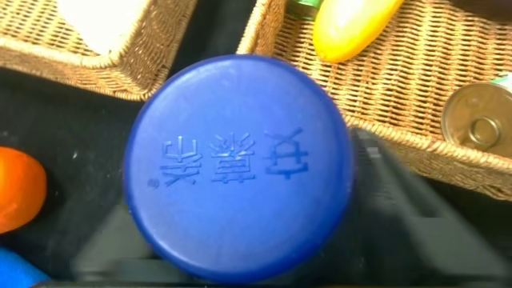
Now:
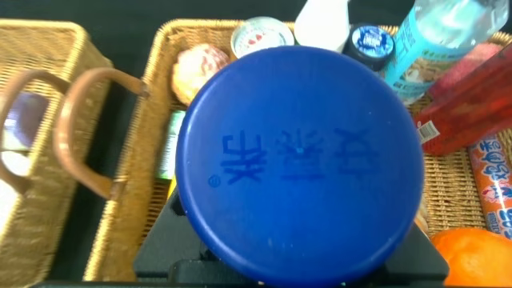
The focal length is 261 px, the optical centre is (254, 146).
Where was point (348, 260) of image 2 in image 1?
on the gripper
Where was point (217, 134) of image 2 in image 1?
moved
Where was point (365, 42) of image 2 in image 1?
out of view
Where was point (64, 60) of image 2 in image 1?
out of view
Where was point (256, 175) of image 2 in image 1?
moved
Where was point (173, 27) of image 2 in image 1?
out of view
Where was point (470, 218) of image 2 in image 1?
out of view
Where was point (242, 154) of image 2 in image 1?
moved
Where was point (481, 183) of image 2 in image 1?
out of view
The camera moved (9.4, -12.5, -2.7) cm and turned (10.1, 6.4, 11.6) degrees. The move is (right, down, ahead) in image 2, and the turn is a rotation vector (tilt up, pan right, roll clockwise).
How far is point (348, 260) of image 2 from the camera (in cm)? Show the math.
Match in image 1: it moves with the camera, so can't triangulate
Estimated depth ≈ 5.9 cm
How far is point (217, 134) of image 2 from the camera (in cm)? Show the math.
Match in image 1: it moved, so can't triangulate
Estimated depth ≈ 6.6 cm
